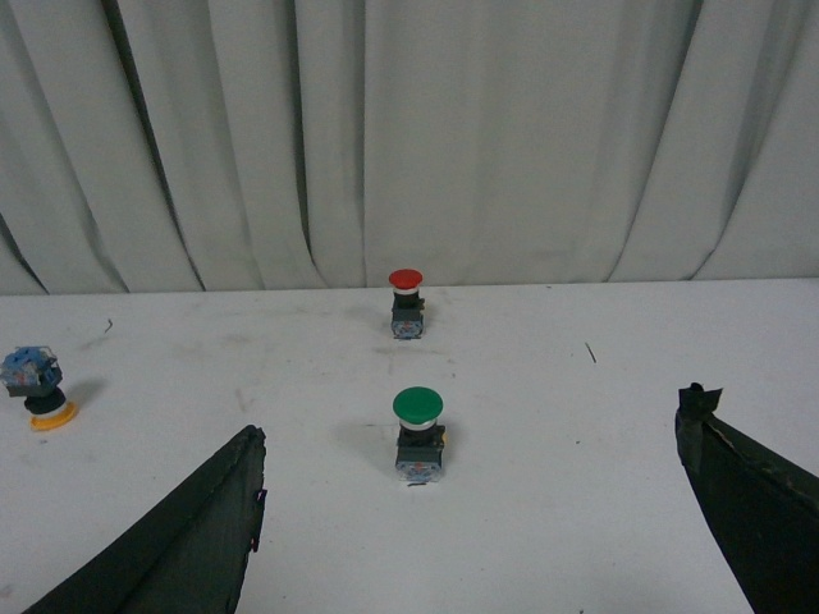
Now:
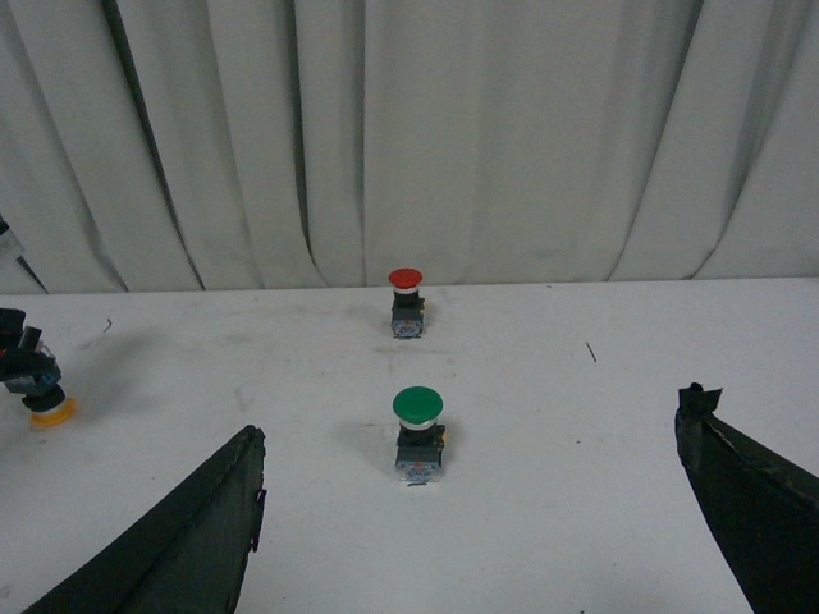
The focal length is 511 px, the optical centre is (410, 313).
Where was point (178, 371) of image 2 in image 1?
[179, 372]
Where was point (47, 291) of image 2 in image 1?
[48, 291]
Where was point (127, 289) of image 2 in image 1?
[128, 290]
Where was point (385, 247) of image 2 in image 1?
[385, 248]
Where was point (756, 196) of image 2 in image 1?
[756, 197]
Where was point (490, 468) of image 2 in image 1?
[490, 469]
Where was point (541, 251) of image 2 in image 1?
[541, 252]
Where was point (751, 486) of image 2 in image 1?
on the gripper
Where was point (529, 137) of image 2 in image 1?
[528, 138]
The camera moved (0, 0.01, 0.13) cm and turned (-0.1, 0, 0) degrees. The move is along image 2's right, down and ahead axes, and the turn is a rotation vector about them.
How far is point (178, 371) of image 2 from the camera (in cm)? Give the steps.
Same point in image 1: (179, 372)
Lens distortion: small
With the camera's turn undone = (179, 372) rotated by (0.1, 0, 0) degrees = (179, 371)
Shift in x = 179 − 178 = 1 px, too small to triangulate
Depth ≈ 55.6 cm
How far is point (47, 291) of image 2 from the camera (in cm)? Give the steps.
Same point in image 1: (48, 291)
Lens distortion: small
With the camera's turn undone = (48, 291) rotated by (0.1, 0, 0) degrees = (48, 290)
Shift in x = 48 − 47 = 1 px, too small to triangulate
Depth ≈ 71.5 cm
